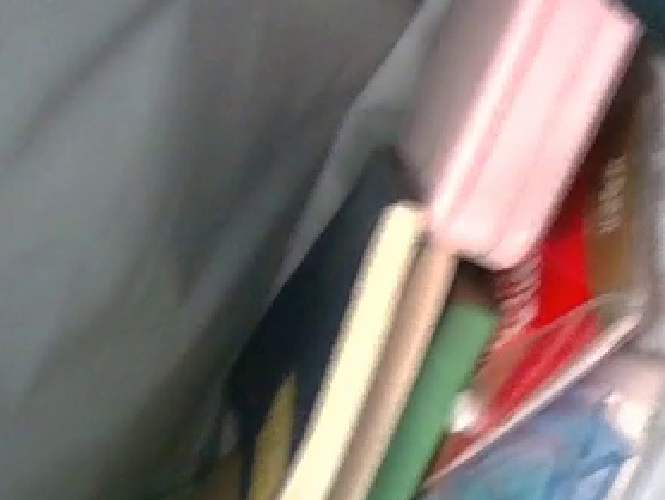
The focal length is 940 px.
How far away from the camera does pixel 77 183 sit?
11.43 inches

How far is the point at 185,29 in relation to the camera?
29.0 centimetres

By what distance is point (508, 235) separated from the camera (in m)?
0.241

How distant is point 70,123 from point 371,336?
0.112 meters

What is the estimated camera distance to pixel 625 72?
0.247 meters

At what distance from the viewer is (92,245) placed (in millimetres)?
300

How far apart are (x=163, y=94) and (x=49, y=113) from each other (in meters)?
0.035

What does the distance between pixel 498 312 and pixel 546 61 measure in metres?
0.076

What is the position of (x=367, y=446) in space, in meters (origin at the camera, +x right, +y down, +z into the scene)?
(0.010, 0.056, 0.265)

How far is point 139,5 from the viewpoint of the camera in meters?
0.279

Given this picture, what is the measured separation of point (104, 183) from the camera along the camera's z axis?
294mm

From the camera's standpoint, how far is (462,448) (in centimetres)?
27.6

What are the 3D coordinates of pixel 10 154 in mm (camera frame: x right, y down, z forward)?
(-93, -28, 277)

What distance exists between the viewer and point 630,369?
0.224 meters

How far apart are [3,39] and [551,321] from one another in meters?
0.168

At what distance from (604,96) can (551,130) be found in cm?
1.5

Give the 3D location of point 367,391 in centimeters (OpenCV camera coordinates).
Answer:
(1.0, 3.8, 25.3)

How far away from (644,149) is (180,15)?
0.144 m
